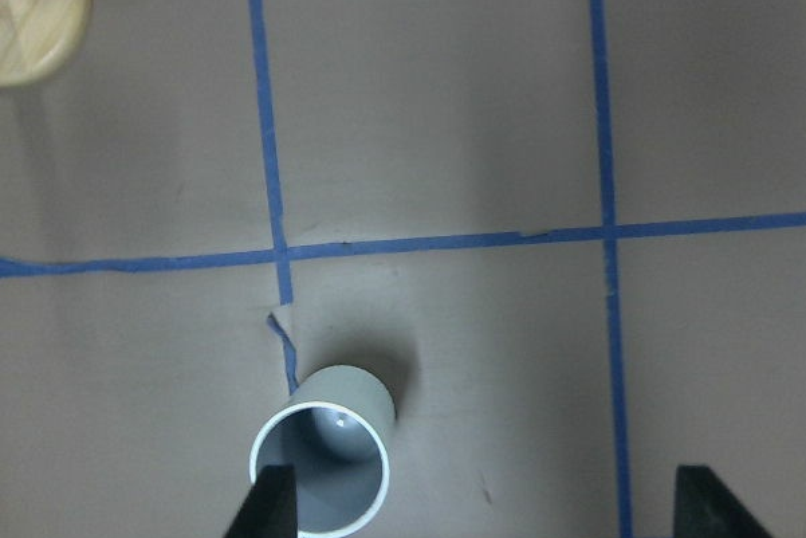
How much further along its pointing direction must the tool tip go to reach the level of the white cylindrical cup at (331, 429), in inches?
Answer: 11.5
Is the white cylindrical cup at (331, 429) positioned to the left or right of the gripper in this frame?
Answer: left
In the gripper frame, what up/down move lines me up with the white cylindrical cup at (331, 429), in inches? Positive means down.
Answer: 4.1
